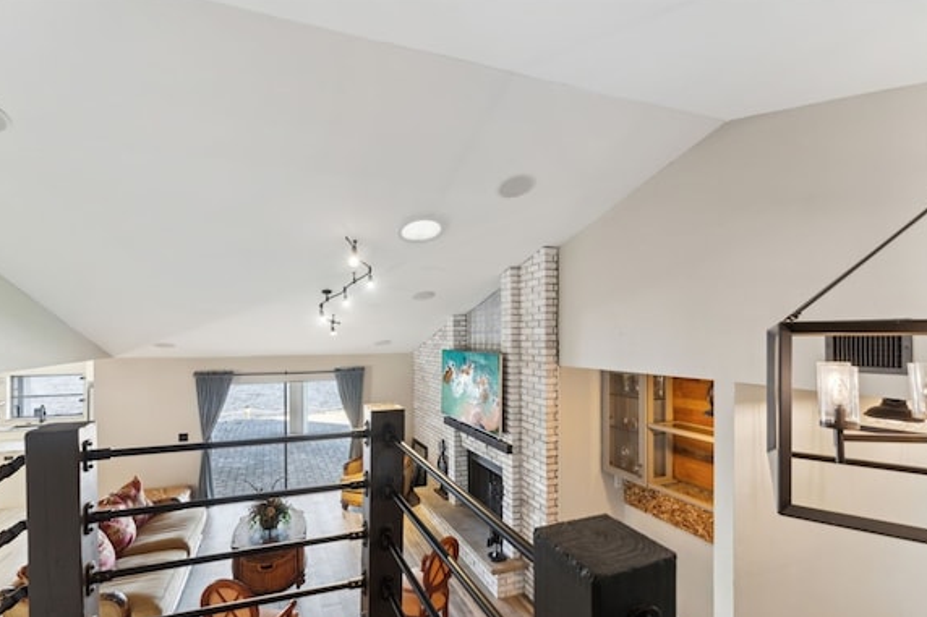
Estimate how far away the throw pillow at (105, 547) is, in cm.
366.7
